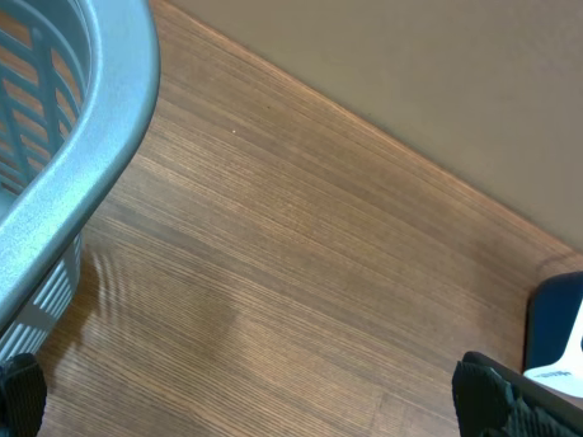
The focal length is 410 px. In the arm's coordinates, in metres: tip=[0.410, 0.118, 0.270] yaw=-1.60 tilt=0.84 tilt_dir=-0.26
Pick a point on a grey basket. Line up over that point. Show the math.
Grey basket: at (0, 88)
Spot straight below the gripper: (166, 379)
Offset right in the image ≈ -0.107 m
Offset up in the image ≈ 0.138 m
Image right, in the arm's axes = (cos(yaw), sin(yaw)) = (cos(-1.60), sin(-1.60)) = (-0.029, -1.000)
Image up, in the arm's axes = (-sin(yaw), cos(yaw)) = (1.000, -0.029)
Move = offset right × image right + offset up × image up = -0.107 × (-0.029, -1.000) + 0.138 × (1.000, -0.029) = (0.141, 0.103) m
New position = tip + move = (0.410, 0.118) + (0.141, 0.103) = (0.551, 0.221) m
Distance to move = √(0.141² + 0.103²) = 0.175 m
Lined up already (within 0.02 m)? 0.175 ≥ 0.02, so no
